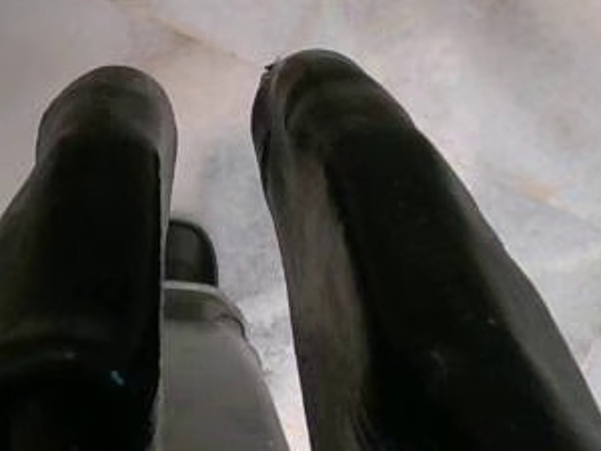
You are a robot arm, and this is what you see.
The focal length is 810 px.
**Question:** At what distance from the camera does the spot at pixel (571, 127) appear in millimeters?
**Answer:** 688

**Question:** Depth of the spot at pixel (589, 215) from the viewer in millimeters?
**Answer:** 699

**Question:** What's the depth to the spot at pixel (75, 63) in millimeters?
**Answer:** 627

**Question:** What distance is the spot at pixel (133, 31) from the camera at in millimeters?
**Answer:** 630

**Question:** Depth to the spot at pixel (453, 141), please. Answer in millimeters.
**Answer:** 676

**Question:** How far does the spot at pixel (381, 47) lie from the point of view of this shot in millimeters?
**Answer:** 658

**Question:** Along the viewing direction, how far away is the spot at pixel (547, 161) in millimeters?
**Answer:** 689

